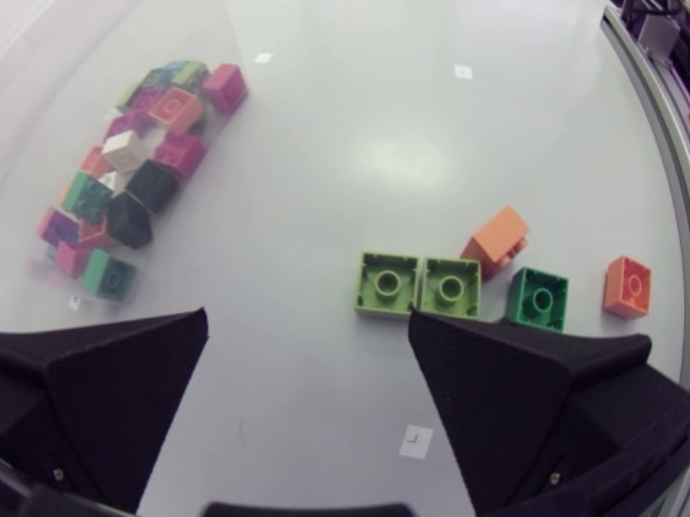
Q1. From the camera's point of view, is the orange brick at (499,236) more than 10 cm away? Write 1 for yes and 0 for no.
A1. 1

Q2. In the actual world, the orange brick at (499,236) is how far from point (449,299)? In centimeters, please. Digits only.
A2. 4.3

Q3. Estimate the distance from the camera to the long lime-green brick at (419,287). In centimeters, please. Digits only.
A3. 17.2

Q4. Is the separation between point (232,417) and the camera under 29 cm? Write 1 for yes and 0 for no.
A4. 1

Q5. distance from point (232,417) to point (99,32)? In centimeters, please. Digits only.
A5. 22.8

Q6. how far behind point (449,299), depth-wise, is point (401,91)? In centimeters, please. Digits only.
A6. 7.8

